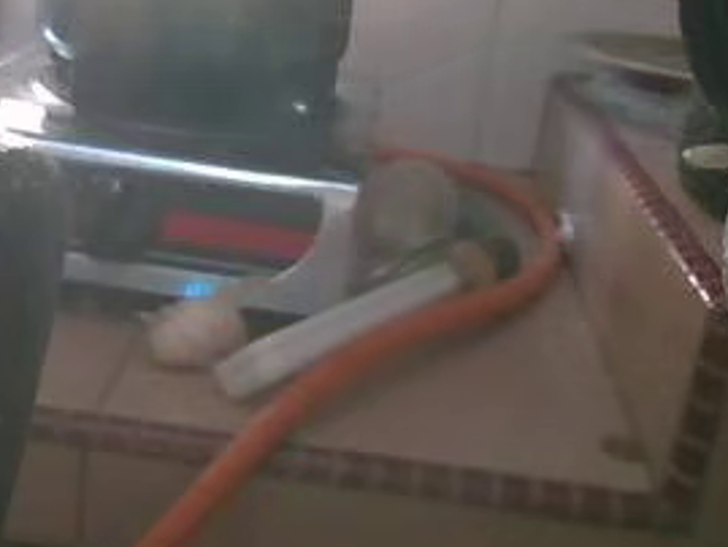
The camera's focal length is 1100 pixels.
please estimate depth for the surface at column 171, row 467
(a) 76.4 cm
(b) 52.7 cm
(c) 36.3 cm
b
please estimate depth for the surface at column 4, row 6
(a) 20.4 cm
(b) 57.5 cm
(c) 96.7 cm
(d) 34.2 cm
c
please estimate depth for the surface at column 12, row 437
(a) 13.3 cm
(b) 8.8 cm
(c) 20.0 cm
b
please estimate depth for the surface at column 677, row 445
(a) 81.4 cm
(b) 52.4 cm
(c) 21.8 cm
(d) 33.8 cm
b
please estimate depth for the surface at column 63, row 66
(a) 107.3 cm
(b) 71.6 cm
b
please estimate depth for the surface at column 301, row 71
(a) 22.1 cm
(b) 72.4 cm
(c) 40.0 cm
b
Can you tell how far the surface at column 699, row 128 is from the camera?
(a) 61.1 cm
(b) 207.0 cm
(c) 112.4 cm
a
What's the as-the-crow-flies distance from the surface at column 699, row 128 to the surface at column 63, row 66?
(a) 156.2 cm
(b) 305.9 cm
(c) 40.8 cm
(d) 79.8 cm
c
